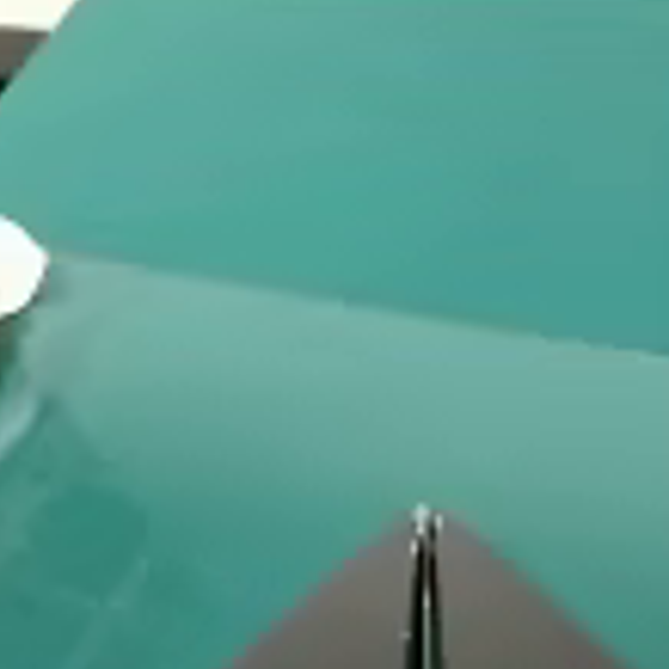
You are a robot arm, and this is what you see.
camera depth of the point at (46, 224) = 98.5 cm
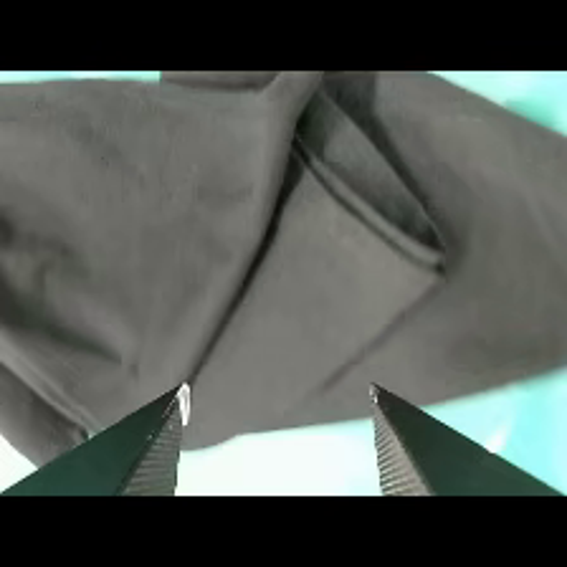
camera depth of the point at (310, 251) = 25.8 cm
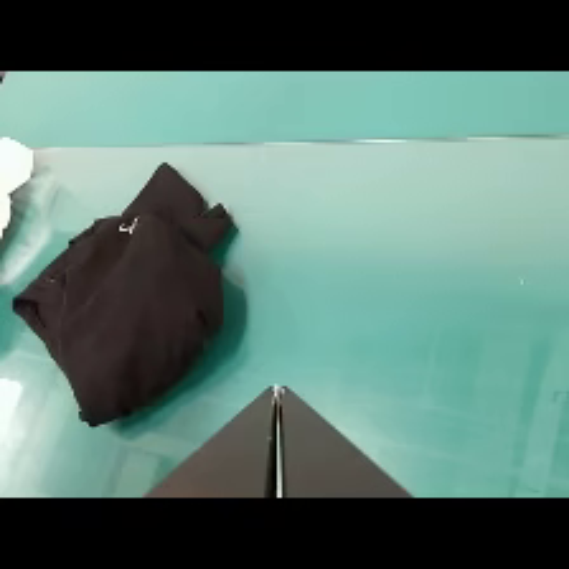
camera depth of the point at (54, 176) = 77.6 cm
